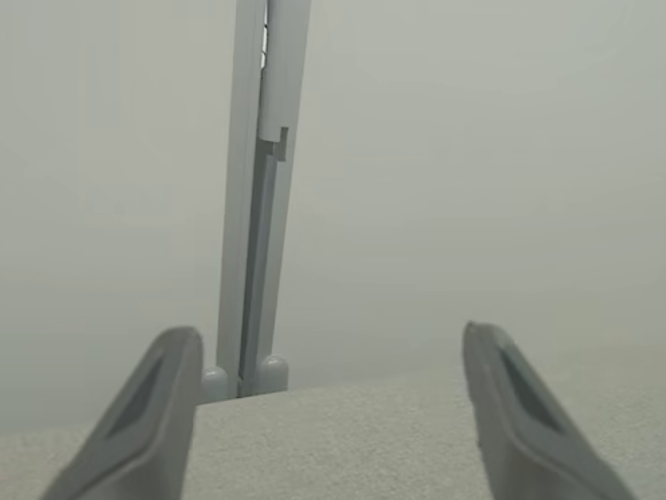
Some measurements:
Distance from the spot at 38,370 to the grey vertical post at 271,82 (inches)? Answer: 13.7
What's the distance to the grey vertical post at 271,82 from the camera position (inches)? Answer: 25.4
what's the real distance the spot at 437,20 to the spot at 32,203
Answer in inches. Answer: 17.2
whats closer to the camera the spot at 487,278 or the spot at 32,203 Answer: spot at 32,203
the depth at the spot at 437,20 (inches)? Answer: 27.6
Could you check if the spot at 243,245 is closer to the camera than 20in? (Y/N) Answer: N.
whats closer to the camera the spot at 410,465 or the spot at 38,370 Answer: spot at 410,465
